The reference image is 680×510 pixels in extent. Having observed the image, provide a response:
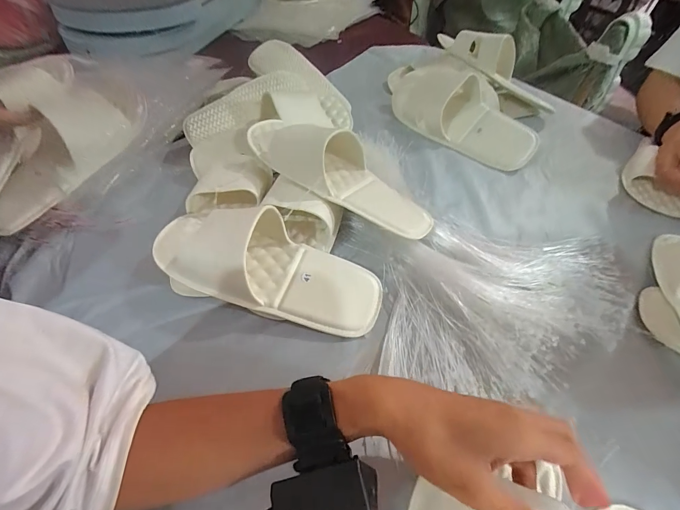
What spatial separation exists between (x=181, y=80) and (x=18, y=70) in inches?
9.58

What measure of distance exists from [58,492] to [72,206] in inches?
14.69

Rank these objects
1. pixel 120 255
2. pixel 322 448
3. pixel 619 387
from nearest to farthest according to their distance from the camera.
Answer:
pixel 322 448 → pixel 619 387 → pixel 120 255

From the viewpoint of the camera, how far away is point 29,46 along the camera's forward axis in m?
0.765

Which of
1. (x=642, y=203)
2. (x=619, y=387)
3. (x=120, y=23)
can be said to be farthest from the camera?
(x=120, y=23)

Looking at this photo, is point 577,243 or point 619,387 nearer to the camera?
point 619,387

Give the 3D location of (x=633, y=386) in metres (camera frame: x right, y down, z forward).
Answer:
(0.295, 0.132, 0.334)

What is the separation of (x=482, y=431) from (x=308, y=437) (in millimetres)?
116

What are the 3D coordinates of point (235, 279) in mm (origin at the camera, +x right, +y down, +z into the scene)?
(-108, 25, 343)

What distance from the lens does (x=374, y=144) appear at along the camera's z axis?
22.36 inches

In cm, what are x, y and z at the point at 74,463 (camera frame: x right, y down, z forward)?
(-17.0, 13.3, 21.2)

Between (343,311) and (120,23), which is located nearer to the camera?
(343,311)

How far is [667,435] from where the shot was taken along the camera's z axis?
1.016 ft

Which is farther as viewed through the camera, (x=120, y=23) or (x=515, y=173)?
(x=120, y=23)

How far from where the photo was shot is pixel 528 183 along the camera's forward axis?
52.5 centimetres

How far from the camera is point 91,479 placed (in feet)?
0.738

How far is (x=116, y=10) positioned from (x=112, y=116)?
346 millimetres

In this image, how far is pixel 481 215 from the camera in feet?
1.585

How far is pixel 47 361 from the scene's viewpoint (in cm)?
23.4

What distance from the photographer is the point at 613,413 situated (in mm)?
320

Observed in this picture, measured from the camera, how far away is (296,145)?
0.412 metres

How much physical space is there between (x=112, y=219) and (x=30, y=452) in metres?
0.334

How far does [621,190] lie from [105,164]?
782mm
